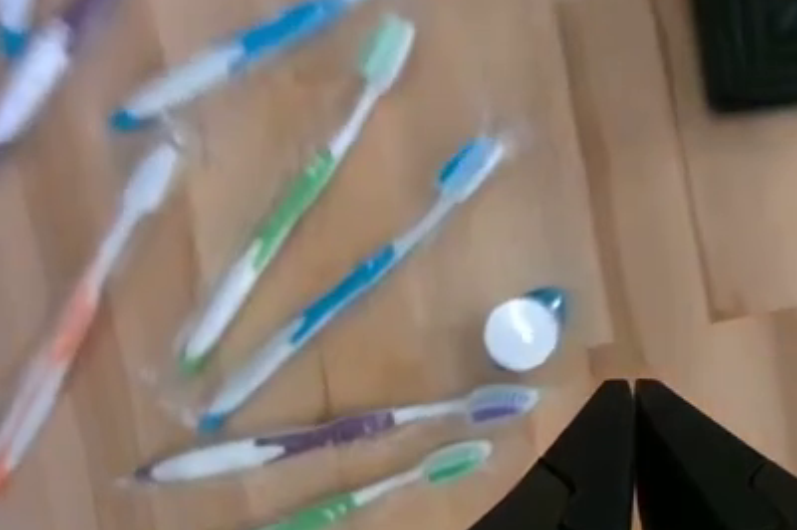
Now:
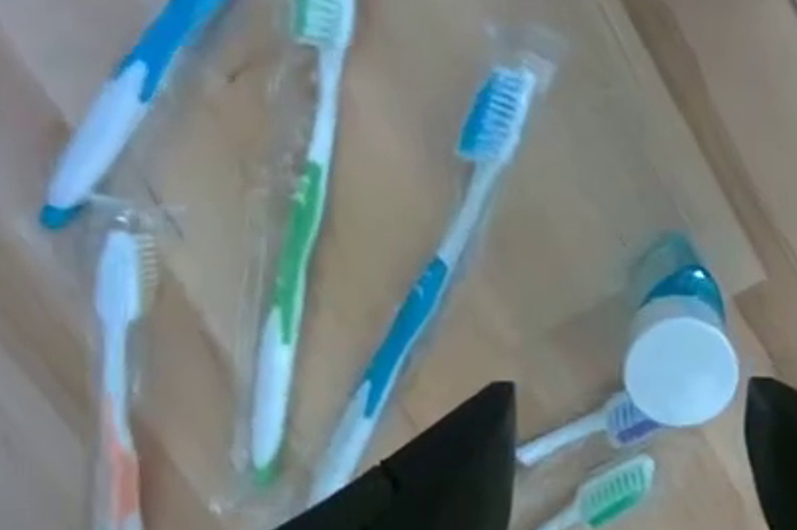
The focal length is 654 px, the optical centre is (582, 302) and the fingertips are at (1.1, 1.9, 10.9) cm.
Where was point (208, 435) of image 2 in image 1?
[159, 318]
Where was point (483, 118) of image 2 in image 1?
[458, 165]
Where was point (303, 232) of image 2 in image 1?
[305, 195]
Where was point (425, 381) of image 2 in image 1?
[345, 337]
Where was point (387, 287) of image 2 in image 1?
[346, 255]
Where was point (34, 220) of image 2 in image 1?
[105, 118]
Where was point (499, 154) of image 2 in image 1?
[461, 192]
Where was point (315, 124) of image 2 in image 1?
[343, 129]
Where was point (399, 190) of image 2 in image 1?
[383, 192]
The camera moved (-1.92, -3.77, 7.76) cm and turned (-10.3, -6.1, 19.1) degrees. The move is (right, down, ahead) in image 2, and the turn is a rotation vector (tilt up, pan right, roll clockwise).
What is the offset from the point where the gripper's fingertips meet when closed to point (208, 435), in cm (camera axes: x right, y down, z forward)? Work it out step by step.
Match in image 1: (159, 318)
Lens distortion: small
Without the rotation = (159, 318) rotated by (10.3, 6.1, -19.1) degrees = (260, 323)
Shift in y = 323 - 435 = -112 px
Pixels from centre = 323 - 302 = 21 px
Depth = (focal length × move down - pixels from centre × move ahead) / shift = (654 × (-3.77) - 21 × 7.76) / (-112) = (-2465.58 - 162.96) / (-112) = -2628.54 / (-112) = 23.5 cm
Right of the camera ≈ -13.6 cm
Down from the camera ≈ 4.8 cm
Offset = (right, down, depth) - fingertips = (-13.6, 4.8, 23.5) - (1.1, 1.9, 10.9) = (-14.7, 2.9, 12.6) cm
Between the fingers? no
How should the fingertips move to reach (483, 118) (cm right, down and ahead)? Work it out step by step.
Match in image 1: (458, 165)
Lens distortion: small
Without the rotation = (458, 165) rotated by (10.3, 6.1, -19.1) degrees = (465, 81)
Shift in y = 81 - 118 = -37 px
Pixels from centre = 81 - 302 = -221 px
Depth = (focal length × move down - pixels from centre × move ahead) / shift = (654 × (-3.77) - (-221) × 7.76) / (-37) = (-2465.58 - (-1714.96)) / (-37) = -750.62 / (-37) = 20.3 cm
Right of the camera = (x - centre x) × depth / focal length = (483 - 582) × 20.3 / 654 = -3.1 cm
Down from the camera = (y - centre y) × depth / focal length = (118 - 302) × 20.3 / 654 = -5.7 cm
Offset = (right, down, depth) - fingertips = (-3.1, -5.7, 20.3) - (1.1, 1.9, 10.9) = (-4.2, -7.6, 9.4) cm
Between the fingers? no
